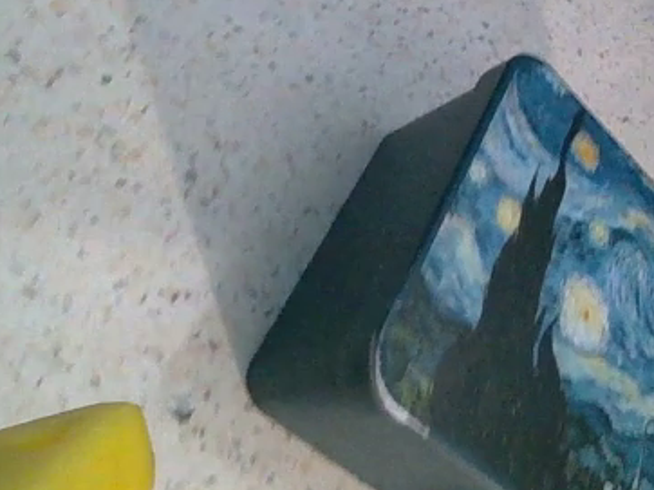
Laterally, the Starry Night tin box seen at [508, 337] lies away from the gripper tips by 2.1 cm right.
Along the gripper's pointing direction, the Starry Night tin box lies ahead of the fingertips by 8.5 cm.
